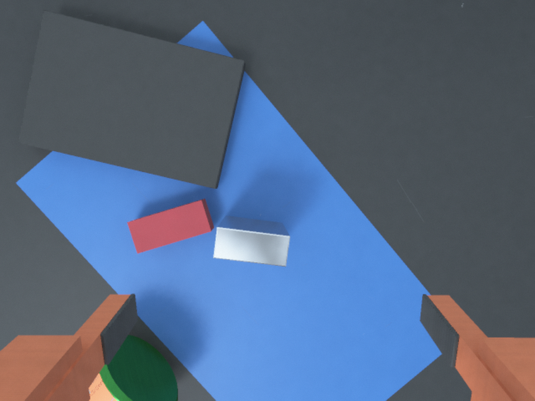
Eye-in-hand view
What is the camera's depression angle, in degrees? 86 degrees
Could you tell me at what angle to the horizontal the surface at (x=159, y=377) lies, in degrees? 90 degrees
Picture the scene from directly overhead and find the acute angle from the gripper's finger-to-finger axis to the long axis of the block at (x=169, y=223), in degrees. 16 degrees
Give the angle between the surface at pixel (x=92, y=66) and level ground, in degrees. 0 degrees
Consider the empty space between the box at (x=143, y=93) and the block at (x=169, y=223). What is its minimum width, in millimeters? 12 millimeters
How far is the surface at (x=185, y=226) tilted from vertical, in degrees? 90 degrees
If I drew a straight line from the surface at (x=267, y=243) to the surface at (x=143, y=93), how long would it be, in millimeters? 173 millimeters
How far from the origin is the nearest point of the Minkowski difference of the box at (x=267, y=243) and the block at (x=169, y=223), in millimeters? 9 millimeters
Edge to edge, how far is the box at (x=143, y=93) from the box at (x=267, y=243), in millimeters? 27 millimeters
